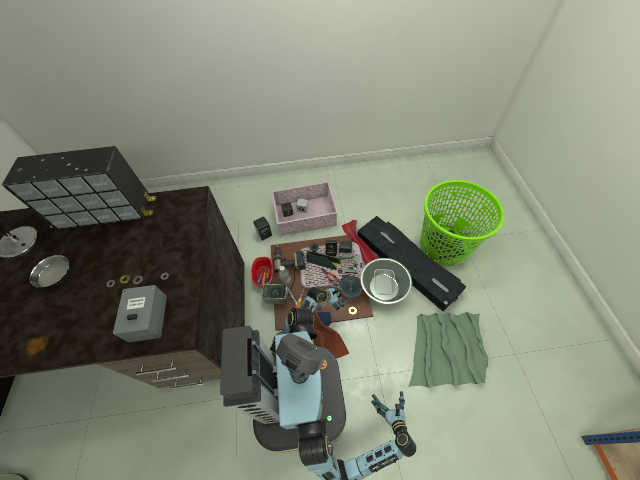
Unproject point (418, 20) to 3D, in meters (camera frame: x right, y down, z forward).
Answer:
(0.589, -1.312, 1.924)

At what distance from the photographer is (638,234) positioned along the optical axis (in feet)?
5.478

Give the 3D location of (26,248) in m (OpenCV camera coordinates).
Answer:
(-1.294, 0.037, 1.419)

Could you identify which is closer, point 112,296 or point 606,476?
point 112,296

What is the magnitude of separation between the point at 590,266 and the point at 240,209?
2391 millimetres

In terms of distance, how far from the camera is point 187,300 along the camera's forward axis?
1268mm

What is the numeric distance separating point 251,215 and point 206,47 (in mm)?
1127

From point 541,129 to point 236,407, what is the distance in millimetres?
2521

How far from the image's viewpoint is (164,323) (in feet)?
4.000

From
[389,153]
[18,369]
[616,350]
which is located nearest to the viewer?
[18,369]

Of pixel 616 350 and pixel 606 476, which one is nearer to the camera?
pixel 606 476

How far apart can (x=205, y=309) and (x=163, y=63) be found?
1547 millimetres

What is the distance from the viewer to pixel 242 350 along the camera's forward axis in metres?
0.938

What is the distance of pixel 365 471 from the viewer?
1258 mm

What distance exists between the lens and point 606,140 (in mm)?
1774

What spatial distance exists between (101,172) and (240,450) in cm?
146.2

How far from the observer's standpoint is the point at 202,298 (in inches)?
51.54

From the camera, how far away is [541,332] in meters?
1.916

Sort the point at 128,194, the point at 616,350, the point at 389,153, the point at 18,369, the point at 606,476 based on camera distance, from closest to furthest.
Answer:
the point at 18,369 → the point at 128,194 → the point at 606,476 → the point at 616,350 → the point at 389,153

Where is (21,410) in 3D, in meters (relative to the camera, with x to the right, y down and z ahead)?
(-1.655, 0.946, 1.785)

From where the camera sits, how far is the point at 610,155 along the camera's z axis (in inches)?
69.39

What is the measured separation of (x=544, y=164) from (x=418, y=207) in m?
0.882
